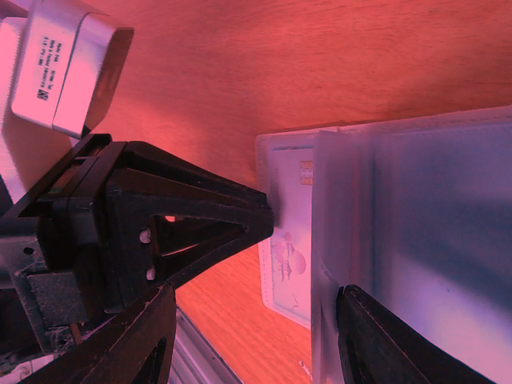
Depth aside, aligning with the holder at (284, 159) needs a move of 15 mm right and 13 mm up.
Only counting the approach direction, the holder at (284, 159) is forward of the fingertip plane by 87 mm.
